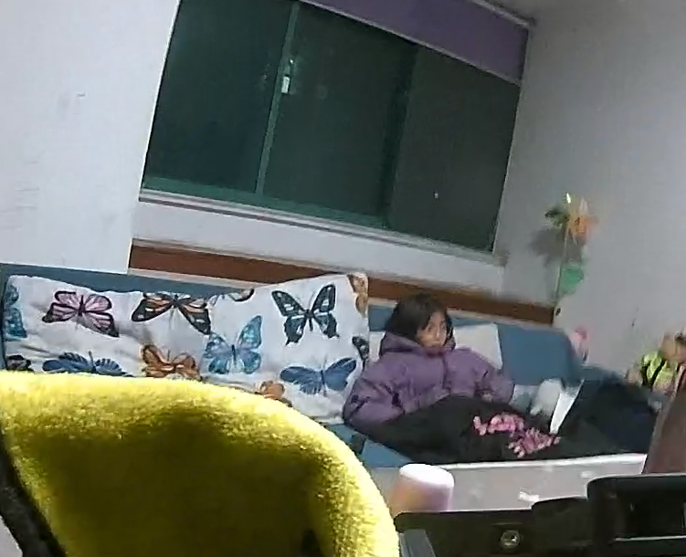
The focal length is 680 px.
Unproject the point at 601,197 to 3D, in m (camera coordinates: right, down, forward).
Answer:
(1.224, -0.415, 3.078)

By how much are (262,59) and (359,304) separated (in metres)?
1.409

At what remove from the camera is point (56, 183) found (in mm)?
1982

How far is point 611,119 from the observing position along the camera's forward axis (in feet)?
10.086

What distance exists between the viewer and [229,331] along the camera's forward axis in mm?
2037

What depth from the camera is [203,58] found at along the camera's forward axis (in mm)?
2907

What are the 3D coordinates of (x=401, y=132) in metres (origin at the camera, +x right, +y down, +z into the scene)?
(0.292, -0.747, 3.406)

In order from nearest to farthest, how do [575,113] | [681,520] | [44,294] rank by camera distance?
[681,520], [44,294], [575,113]

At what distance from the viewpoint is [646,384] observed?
257.7 cm

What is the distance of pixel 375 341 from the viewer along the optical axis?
7.751 feet

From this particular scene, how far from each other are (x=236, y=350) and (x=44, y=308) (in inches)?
23.32

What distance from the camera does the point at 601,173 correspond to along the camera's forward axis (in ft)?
10.143

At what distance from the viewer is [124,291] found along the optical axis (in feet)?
6.289

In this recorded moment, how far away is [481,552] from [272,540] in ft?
0.230

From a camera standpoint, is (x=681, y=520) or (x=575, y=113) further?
(x=575, y=113)

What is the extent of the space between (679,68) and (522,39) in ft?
3.773

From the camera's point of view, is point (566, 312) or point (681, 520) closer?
point (681, 520)

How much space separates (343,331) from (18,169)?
3.851 feet

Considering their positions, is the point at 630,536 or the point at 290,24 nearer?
the point at 630,536

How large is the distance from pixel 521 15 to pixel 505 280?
1.556m

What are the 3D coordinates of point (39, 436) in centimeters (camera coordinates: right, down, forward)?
(-6.8, 3.3, 13.7)

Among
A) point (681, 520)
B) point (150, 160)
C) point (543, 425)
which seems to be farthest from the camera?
point (150, 160)

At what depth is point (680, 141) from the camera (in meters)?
2.700
